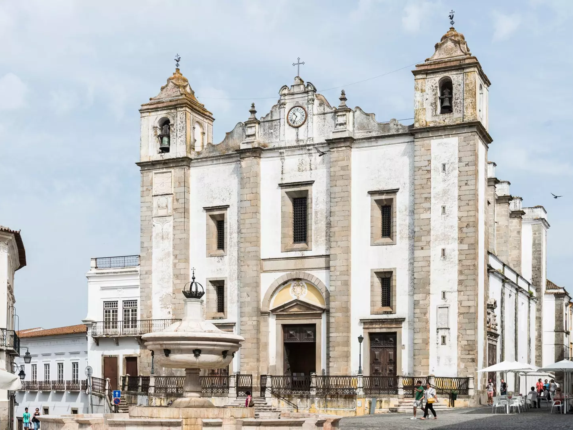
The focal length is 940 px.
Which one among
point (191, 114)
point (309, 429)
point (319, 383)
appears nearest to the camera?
point (309, 429)

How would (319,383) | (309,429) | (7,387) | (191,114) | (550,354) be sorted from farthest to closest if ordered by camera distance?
(550,354)
(191,114)
(319,383)
(7,387)
(309,429)

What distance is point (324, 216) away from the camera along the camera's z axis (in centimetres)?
3789

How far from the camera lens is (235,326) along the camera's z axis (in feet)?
127

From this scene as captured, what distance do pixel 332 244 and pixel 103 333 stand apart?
1297 centimetres

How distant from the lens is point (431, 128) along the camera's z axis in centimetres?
3598

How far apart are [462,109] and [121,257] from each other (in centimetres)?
1954

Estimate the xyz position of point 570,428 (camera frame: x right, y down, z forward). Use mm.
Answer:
(6742, 5072, 22269)

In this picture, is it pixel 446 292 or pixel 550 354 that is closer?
pixel 446 292

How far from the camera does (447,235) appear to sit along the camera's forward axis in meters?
35.4

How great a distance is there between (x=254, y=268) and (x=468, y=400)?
10264mm

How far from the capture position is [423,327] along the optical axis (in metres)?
35.2

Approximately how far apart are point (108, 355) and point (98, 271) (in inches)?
185

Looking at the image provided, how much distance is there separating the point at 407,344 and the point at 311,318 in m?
4.17

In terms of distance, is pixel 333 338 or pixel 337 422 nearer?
pixel 337 422

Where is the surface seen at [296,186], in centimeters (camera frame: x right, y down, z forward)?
(41, -117, 3872)

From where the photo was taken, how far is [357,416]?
3128cm

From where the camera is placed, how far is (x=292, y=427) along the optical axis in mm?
16640

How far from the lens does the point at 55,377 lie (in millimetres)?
53808

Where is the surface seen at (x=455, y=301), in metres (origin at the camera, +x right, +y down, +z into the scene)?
(6.28, 3.22, 34.91)

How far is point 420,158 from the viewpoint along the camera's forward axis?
1423 inches

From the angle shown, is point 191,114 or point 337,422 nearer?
point 337,422

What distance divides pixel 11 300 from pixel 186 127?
429 inches
